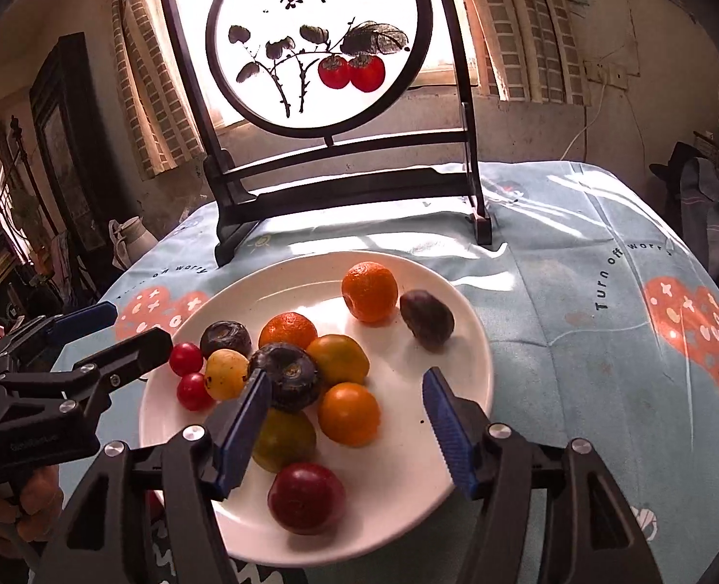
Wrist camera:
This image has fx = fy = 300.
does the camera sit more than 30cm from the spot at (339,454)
Nope
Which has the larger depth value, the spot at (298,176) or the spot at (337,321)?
spot at (298,176)
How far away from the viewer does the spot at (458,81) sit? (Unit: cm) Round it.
25
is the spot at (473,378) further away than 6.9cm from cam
Yep
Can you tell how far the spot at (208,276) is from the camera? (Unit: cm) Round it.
36
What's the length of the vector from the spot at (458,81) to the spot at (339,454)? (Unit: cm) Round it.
36
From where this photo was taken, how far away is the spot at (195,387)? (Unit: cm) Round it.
19
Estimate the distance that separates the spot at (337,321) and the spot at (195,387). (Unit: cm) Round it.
13
